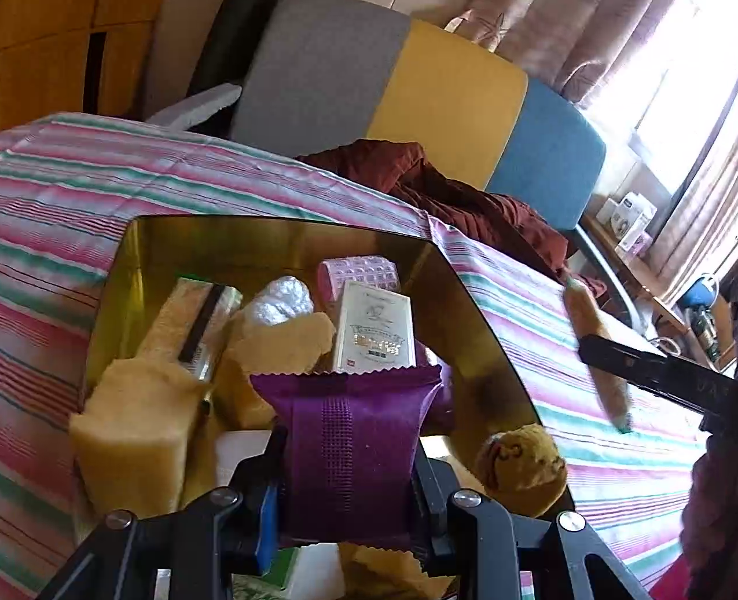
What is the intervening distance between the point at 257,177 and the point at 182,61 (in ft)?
3.438

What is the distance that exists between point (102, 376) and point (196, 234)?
0.152 metres

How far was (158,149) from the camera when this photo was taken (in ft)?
1.334

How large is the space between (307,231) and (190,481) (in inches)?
8.45

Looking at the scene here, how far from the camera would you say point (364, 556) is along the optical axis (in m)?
0.141

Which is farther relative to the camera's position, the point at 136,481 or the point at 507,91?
the point at 507,91

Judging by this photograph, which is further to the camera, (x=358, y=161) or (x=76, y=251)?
(x=358, y=161)

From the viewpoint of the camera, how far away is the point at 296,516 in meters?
0.079

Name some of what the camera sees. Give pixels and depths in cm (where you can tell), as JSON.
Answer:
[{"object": "brown smiley ball", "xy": [522, 463], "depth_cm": 17.4}, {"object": "dark red garment", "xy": [461, 191], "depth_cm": 64.4}, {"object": "gold tray", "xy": [282, 237], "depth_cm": 29.3}, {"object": "purple snack packet", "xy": [351, 446], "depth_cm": 8.8}, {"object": "curtained window", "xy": [704, 63]}, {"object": "pink roller", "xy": [358, 273]}]

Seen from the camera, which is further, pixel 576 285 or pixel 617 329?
pixel 617 329

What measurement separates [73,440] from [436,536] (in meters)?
0.136

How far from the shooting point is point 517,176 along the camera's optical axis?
0.978 meters

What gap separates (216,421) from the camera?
18.3 centimetres

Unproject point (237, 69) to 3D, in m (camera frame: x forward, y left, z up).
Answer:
(0.845, 0.371, 0.698)

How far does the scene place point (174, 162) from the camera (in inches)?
15.50

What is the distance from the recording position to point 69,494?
122mm

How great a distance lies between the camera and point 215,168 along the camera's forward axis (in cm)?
41.0

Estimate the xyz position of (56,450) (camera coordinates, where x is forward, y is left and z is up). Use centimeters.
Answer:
(13.4, 18.3, -8.4)
